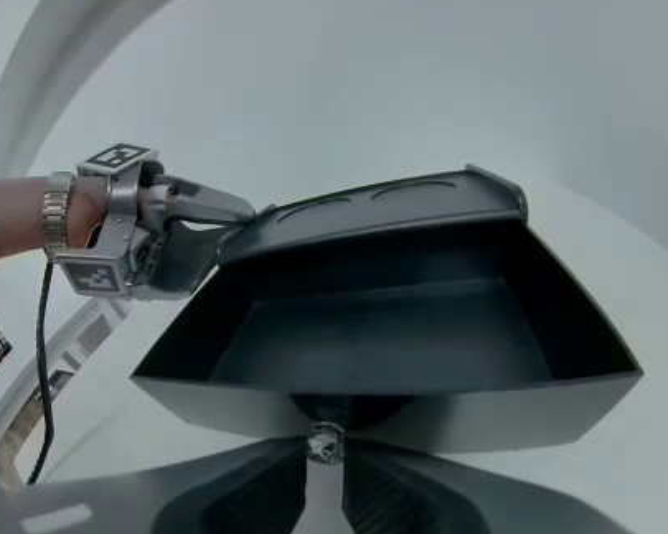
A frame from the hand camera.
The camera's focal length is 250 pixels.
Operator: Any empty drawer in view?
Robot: yes
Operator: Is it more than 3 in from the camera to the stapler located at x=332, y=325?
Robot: I don't see the stapler anywhere in the frame.
